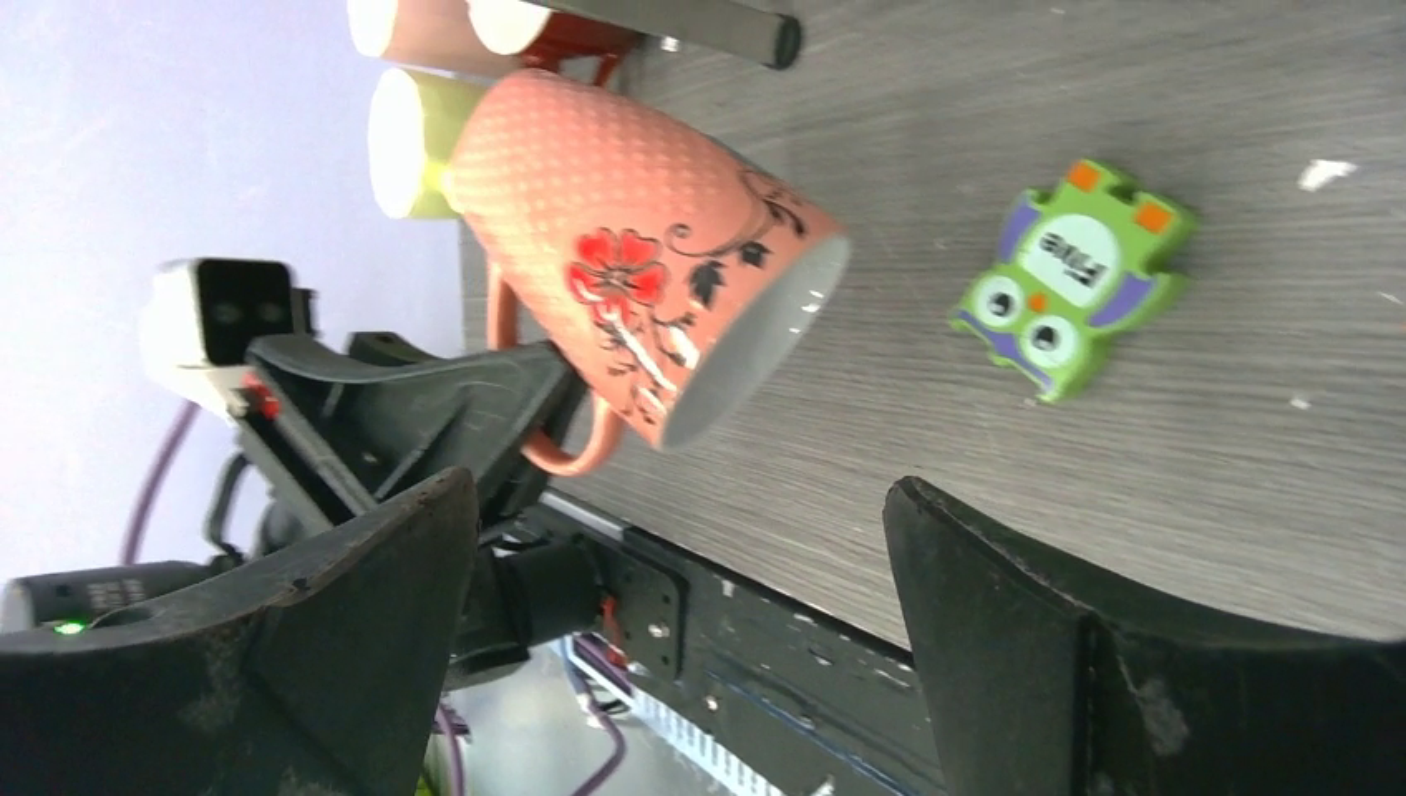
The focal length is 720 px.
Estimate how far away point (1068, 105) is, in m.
0.24
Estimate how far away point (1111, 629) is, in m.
0.07
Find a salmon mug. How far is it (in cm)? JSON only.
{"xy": [665, 256], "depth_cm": 16.8}
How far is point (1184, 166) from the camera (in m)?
0.22
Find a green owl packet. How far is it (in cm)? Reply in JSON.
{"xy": [1076, 286], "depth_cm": 22.8}
